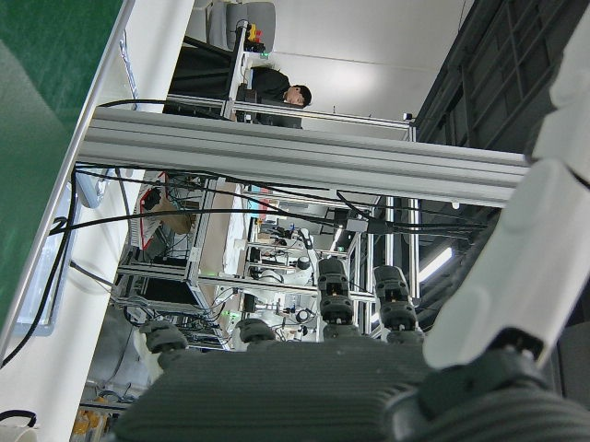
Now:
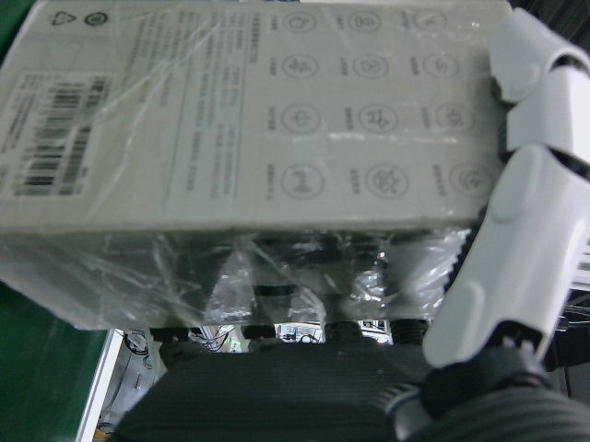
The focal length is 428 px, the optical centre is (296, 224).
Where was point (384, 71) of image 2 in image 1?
out of view
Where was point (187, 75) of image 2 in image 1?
out of view
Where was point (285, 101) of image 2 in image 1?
out of view
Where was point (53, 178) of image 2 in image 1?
out of view
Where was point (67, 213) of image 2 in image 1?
out of view
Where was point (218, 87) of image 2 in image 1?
out of view
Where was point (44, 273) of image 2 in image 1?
out of view
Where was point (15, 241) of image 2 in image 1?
out of view
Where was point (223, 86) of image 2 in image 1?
out of view
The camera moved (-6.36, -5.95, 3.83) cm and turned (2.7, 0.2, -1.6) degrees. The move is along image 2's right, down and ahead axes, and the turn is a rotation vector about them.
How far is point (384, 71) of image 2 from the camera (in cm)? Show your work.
Same point in image 1: out of view, so can't triangulate
Depth ≈ 17.6 cm
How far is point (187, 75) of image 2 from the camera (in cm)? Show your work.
Same point in image 1: out of view, so can't triangulate
Depth ≈ 17.6 cm
